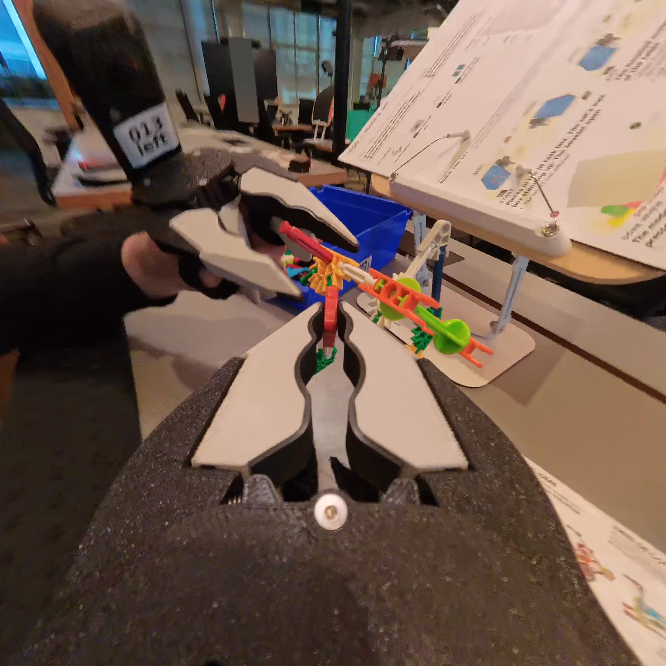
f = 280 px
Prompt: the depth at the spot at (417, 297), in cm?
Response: 12.4

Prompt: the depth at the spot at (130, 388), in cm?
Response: 29.0

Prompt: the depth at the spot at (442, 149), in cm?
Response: 33.6

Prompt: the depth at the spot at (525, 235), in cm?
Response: 23.9

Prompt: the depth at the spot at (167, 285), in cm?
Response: 28.7

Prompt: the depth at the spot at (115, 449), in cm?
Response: 23.1

